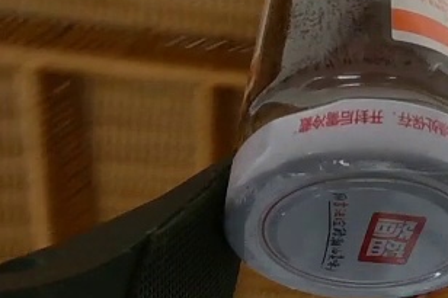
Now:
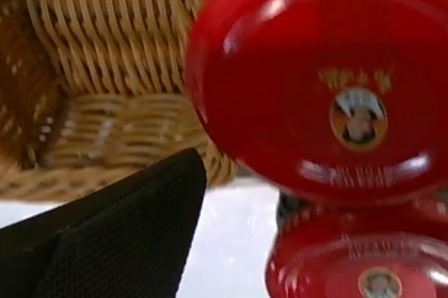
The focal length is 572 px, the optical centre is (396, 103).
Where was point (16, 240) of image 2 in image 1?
on the gripper
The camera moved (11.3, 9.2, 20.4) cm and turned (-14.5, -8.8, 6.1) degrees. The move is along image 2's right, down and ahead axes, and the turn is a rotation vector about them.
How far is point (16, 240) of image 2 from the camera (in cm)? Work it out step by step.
In image 1: it moves with the camera, so can't triangulate
Estimated depth: about 8.8 cm
